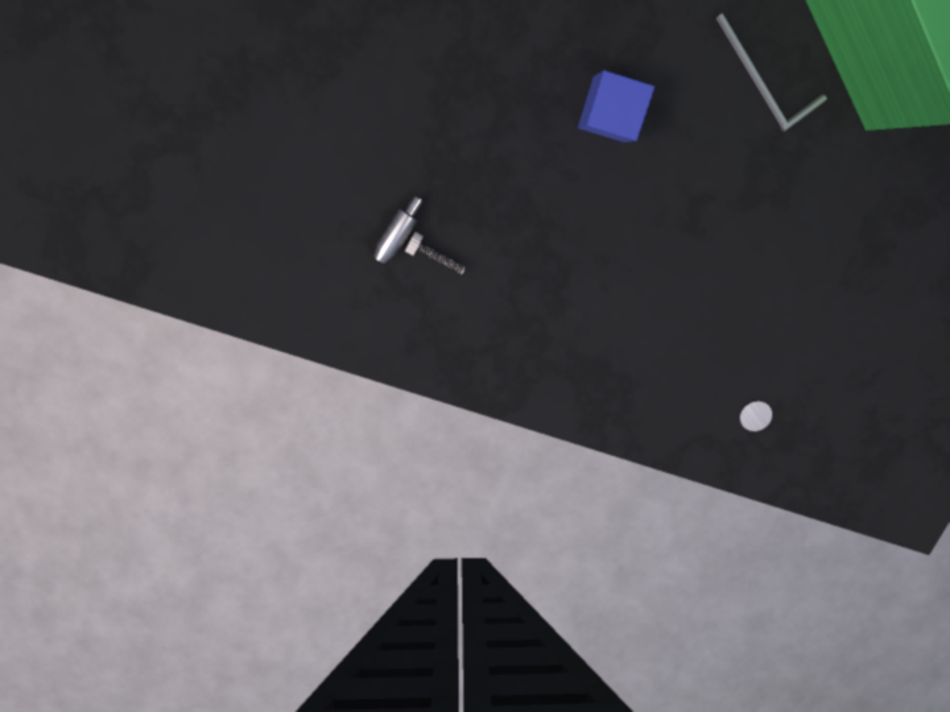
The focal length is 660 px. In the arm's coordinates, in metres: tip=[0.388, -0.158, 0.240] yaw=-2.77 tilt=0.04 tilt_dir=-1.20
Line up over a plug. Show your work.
Plug: pixel (397, 231)
Spot straight below the gripper: (456, 289)
Offset right in the picture ≈ -0.031 m
Offset up in the picture ≈ 0.034 m
Picture right, in the arm's axes = (cos(yaw), sin(yaw)) = (cos(-2.77), sin(-2.77)) = (-0.932, -0.363)
Picture up, in the arm's axes = (-sin(yaw), cos(yaw)) = (0.363, -0.932)
Move = offset right × picture right + offset up × picture up = -0.031 × (-0.932, -0.363) + 0.034 × (0.363, -0.932) = (0.041, -0.020) m
Target = tip + move = (0.388, -0.158) + (0.041, -0.020) = (0.429, -0.178) m
Length of the move = √(0.041² + (-0.020)²) = 0.046 m
Lined up before the move (within 0.02 m)? 0.046 ≥ 0.02, so no
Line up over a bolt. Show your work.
Bolt: pixel (430, 252)
Spot straight below the gripper: (456, 289)
Offset right in the picture ≈ -0.014 m
Offset up in the picture ≈ 0.023 m
Picture right, in the arm's axes = (cos(yaw), sin(yaw)) = (cos(-2.77), sin(-2.77)) = (-0.932, -0.363)
Picture up, in the arm's axes = (-sin(yaw), cos(yaw)) = (0.363, -0.932)
Move = offset right × picture right + offset up × picture up = -0.014 × (-0.932, -0.363) + 0.023 × (0.363, -0.932) = (0.021, -0.016) m
Target = tip + move = (0.388, -0.158) + (0.021, -0.016) = (0.409, -0.174) m
Length of the move = √(0.021² + (-0.016)²) = 0.026 m
Lined up before the move (within 0.02 m)? 0.026 ≥ 0.02, so no
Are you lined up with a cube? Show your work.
Cube: pixel (615, 107)
Spot straight below the gripper: (456, 289)
Offset right in the picture ≈ 0.080 m
Offset up in the picture ≈ 0.096 m
Picture right, in the arm's axes = (cos(yaw), sin(yaw)) = (cos(-2.77), sin(-2.77)) = (-0.932, -0.363)
Picture up, in the arm's axes = (-sin(yaw), cos(yaw)) = (0.363, -0.932)
Move = offset right × picture right + offset up × picture up = 0.080 × (-0.932, -0.363) + 0.096 × (0.363, -0.932) = (-0.040, -0.119) m
Target = tip + move = (0.388, -0.158) + (-0.040, -0.119) = (0.348, -0.277) m
Length of the move = √((-0.040)² + (-0.119)²) = 0.126 m
Lined up (within 0.02 m)? 0.126 ≥ 0.02, so no
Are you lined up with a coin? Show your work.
Coin: pixel (755, 415)
Spot straight below the gripper: (456, 289)
Offset right in the picture ≈ 0.183 m
Offset up in the picture ≈ -0.080 m
Picture right, in the arm's axes = (cos(yaw), sin(yaw)) = (cos(-2.77), sin(-2.77)) = (-0.932, -0.363)
Picture up, in the arm's axes = (-sin(yaw), cos(yaw)) = (0.363, -0.932)
Move = offset right × picture right + offset up × picture up = 0.183 × (-0.932, -0.363) + (-0.080) × (0.363, -0.932) = (-0.200, 0.008) m
Target = tip + move = (0.388, -0.158) + (-0.200, 0.008) = (0.188, -0.150) m
Length of the move = √((-0.200)² + 0.008²) = 0.200 m
Lined up (within 0.02 m)? 0.200 ≥ 0.02, so no
